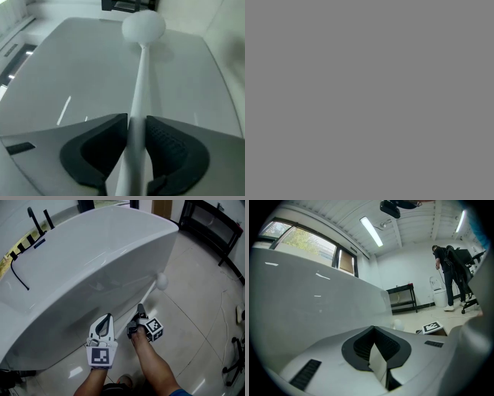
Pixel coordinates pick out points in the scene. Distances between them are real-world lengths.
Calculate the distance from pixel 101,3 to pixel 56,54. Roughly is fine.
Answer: It comes to 151 cm.
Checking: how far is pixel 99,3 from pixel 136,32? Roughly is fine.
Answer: They're about 202 cm apart.
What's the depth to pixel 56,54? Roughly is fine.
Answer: Depth: 26 cm.
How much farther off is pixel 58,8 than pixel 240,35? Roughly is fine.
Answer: Estimated 138 cm.
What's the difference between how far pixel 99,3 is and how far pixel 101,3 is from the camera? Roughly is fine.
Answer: 31 cm behind.
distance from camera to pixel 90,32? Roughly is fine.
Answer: Its depth is about 31 cm.
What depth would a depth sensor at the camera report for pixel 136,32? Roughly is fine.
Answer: 20 cm from the camera.
